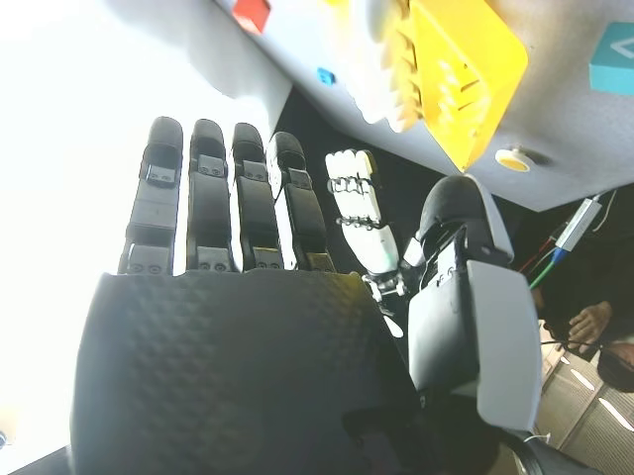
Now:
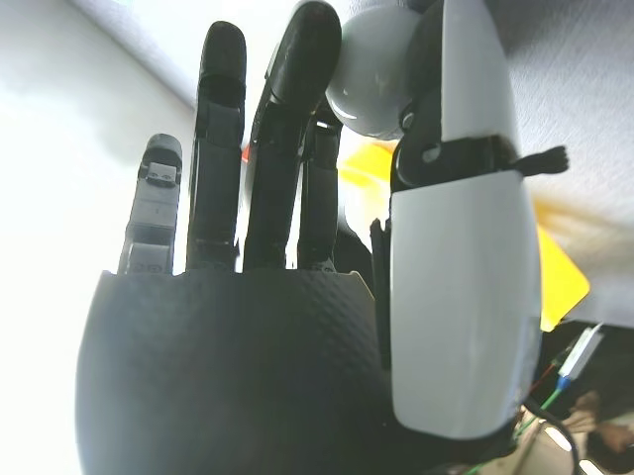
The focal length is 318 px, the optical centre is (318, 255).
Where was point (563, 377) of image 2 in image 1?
[558, 249]
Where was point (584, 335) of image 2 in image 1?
[583, 207]
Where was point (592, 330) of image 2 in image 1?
[591, 200]
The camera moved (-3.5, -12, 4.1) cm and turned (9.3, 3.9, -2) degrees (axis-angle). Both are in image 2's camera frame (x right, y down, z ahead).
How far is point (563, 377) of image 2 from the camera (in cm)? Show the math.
Match in image 1: (558, 249)
Lens distortion: too large to triangulate
Depth by eye ~ 52.9 cm
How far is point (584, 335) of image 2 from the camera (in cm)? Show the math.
Match in image 1: (583, 207)
Lens distortion: too large to triangulate
Depth by eye ~ 52.3 cm
